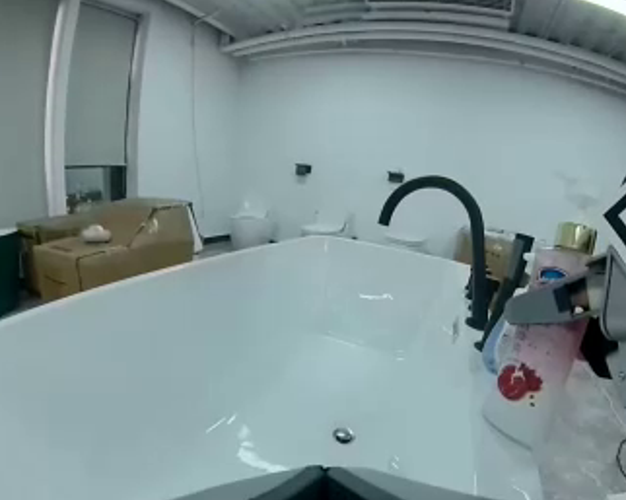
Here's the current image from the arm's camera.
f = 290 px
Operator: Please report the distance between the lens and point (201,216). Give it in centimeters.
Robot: 378.7 centimeters
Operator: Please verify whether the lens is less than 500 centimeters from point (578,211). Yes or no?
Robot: Yes
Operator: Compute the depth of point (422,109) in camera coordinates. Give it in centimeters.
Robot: 313.6 centimeters
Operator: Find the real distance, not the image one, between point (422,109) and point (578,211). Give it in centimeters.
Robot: 198.4 centimeters
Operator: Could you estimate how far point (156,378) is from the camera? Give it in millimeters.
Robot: 607 millimeters
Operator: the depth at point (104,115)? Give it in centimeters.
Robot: 259.5 centimeters
